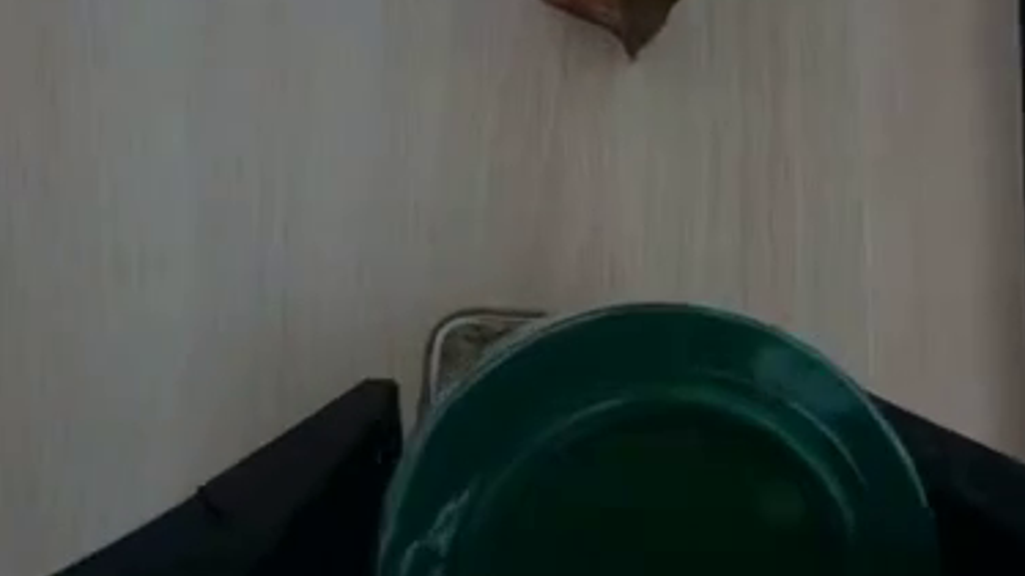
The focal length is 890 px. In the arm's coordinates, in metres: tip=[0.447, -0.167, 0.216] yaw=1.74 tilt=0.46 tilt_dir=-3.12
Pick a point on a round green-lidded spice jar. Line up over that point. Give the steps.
Round green-lidded spice jar: at (656, 530)
Going straight down, the gripper lands at: (606, 411)
Offset right in the image ≈ -0.003 m
Offset up in the image ≈ -0.007 m
Image right, in the arm's axes = (cos(yaw), sin(yaw)) = (cos(1.74), sin(1.74)) = (-0.168, 0.986)
Image up, in the arm's axes = (-sin(yaw), cos(yaw)) = (-0.986, -0.168)
Move = offset right × image right + offset up × image up = -0.003 × (-0.168, 0.986) + (-0.007) × (-0.986, -0.168) = (0.007, -0.002) m
Target = tip + move = (0.447, -0.167) + (0.007, -0.002) = (0.454, -0.169) m
Distance to move = √(0.007² + (-0.002)²) = 0.007 m
Lined up before the move (within 0.02 m)? 0.007 < 0.02, so yes
